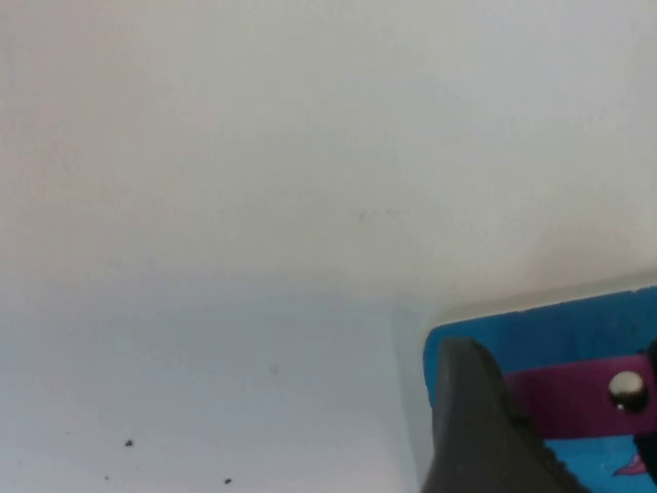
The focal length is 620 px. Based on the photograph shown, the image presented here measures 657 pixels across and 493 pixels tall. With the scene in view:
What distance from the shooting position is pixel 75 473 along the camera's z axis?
15.9 centimetres

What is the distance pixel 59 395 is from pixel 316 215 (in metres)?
0.08

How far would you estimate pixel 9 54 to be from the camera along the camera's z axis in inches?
6.36

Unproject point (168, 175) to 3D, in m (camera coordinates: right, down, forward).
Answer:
(-0.041, -0.020, 0.157)

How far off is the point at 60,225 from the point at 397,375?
3.65 inches

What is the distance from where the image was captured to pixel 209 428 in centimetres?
15.6

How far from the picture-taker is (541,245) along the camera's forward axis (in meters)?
0.15

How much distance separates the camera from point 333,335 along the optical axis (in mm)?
153

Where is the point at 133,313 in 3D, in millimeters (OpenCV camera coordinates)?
(-49, 15, 158)

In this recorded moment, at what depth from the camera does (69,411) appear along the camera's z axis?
0.16 m

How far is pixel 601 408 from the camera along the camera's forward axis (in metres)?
0.11

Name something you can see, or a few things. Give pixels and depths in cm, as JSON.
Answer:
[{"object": "blue board", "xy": [544, 329], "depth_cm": 14.2}]

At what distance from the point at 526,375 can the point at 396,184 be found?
55mm

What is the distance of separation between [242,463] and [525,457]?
9.8cm

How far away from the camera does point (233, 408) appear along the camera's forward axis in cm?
15.5
